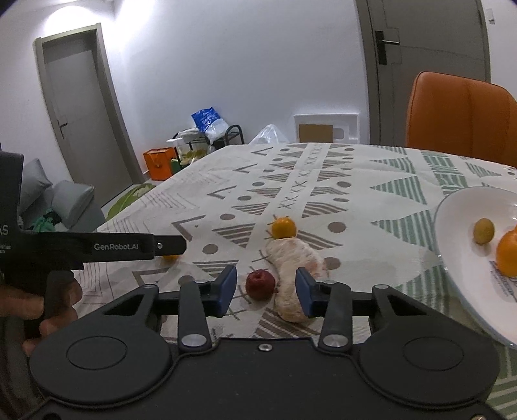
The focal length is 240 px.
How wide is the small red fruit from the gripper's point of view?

Around 2.4 cm across.

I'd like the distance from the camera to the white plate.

I'd say 17.2 cm.

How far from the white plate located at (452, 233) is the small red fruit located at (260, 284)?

I get 18.0 cm.

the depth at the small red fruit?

Depth: 18.4 cm.

